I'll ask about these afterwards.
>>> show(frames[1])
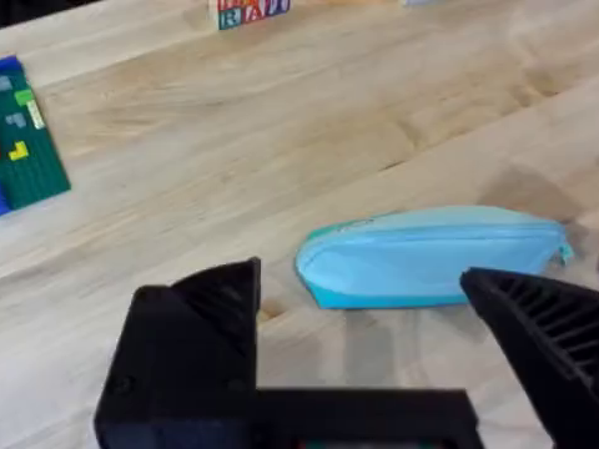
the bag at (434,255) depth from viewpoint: 14.5 inches
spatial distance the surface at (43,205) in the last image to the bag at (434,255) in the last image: 13.9 inches
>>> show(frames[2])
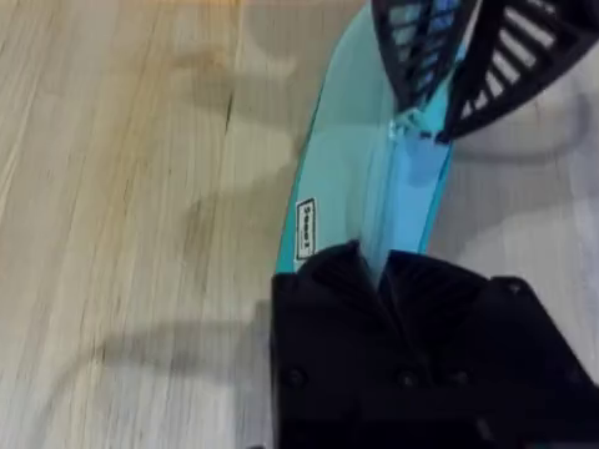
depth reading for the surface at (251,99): 12.6 inches
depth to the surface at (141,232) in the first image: 16.5 inches
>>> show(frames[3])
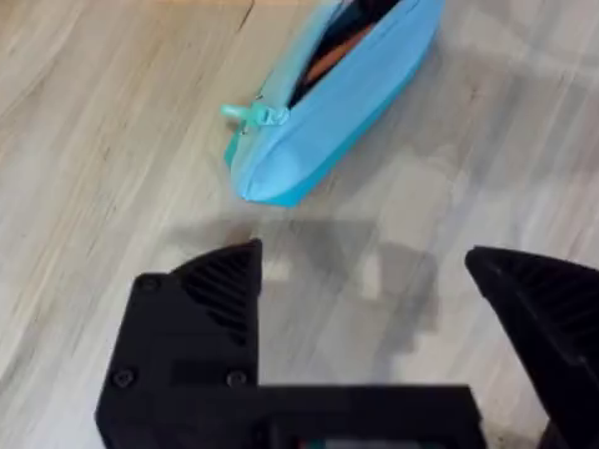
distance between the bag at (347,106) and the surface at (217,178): 5.1 inches
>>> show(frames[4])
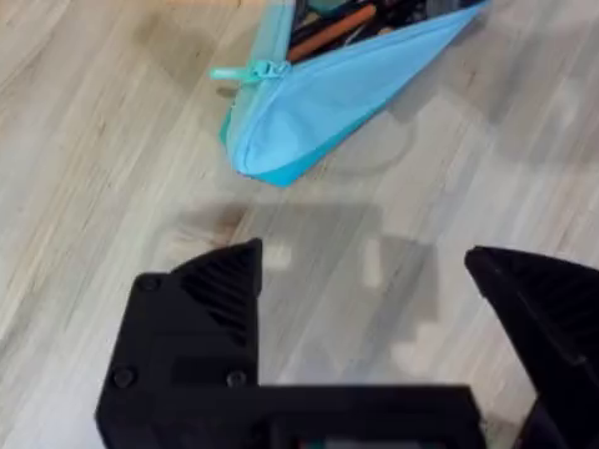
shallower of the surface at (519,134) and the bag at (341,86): The bag at (341,86)
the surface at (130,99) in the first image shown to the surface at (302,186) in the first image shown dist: 7.9 inches
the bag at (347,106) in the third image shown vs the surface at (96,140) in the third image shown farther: The surface at (96,140) in the third image shown
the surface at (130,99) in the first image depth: 18.2 inches
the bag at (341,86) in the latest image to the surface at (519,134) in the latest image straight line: 7.2 inches
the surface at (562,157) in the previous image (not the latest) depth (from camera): 16.3 inches
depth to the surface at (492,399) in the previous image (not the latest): 15.2 inches
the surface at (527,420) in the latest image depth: 14.7 inches
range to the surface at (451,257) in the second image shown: 11.5 inches
